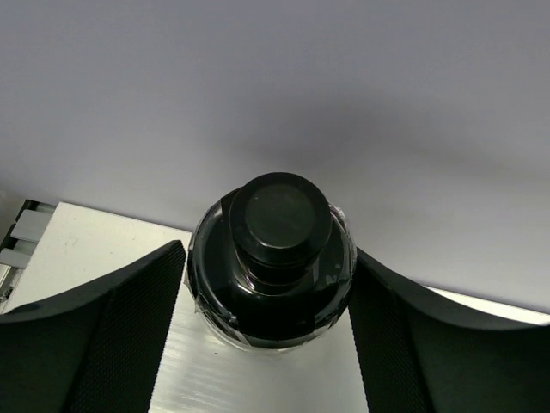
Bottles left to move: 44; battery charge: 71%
(1) What is the distance between the surface at (436, 216) and the surface at (461, 217), measured point to point?
Solution: Roughly 0.9 centimeters.
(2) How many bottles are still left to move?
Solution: There are 44 bottles left to move.
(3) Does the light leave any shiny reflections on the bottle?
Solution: Yes, there are small bright reflections on its glossy surface.
(4) Can you measure the surface at (271, 141) to the black-capped bottle at (284, 215)?
Solution: 4.9 centimeters or so.
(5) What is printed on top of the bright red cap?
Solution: The cap is black rather than red, and no print can be seen on top of it.
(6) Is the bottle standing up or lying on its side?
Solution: The bottle is standing upright.
